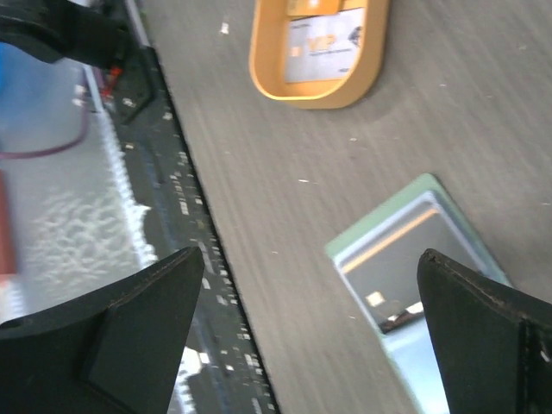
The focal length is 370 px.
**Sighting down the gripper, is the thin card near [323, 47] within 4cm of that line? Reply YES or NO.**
YES

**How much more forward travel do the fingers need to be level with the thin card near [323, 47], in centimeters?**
22.2

